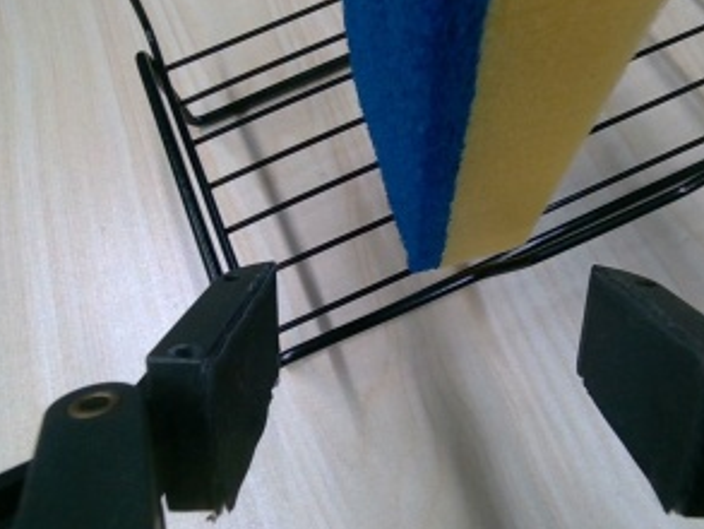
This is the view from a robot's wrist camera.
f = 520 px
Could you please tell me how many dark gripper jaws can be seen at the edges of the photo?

There are two gripper jaws in view.

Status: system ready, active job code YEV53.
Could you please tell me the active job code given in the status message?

The code is YEV53.

Which one is deeper in the image, the spot at pixel x=162, y=227 or the sponge at x=496, y=90?

the spot at pixel x=162, y=227

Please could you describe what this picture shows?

A blue and yellow sponge is seen above a black wire rack on a pale wood-grain surface, with dark gripper jaws on either side.

Depth to the spot at pixel x=186, y=520, please.

17 cm

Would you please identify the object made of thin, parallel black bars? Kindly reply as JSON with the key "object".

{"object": "wire rack"}

